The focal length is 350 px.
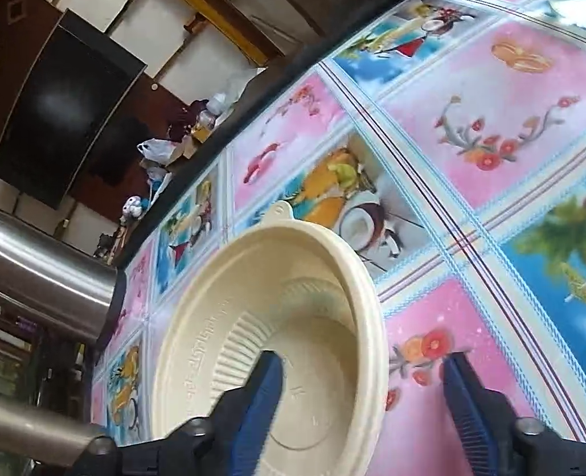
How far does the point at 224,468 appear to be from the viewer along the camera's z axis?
0.214ft

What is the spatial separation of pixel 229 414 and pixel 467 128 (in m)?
0.178

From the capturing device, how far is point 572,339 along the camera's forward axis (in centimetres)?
9.0

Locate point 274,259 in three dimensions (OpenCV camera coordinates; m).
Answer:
(-0.009, 0.010, 0.166)

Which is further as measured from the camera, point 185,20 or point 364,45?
point 185,20

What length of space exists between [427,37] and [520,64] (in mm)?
105

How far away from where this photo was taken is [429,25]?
0.252 m

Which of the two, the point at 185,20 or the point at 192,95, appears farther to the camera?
the point at 192,95

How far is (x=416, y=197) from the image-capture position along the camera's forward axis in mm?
172

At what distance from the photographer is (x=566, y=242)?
107 millimetres

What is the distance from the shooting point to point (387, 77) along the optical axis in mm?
247

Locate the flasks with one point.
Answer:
(33,269)

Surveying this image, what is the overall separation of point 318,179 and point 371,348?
0.538ft

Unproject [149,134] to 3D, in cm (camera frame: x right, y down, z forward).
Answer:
(-99.1, -70.3, 216.6)

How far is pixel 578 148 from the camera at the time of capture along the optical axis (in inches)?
4.61

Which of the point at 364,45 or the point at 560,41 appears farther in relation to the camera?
the point at 364,45

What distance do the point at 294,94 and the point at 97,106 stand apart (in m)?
2.078

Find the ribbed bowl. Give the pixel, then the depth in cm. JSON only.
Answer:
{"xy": [314, 388], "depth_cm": 15.9}

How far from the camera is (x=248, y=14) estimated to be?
1744 mm
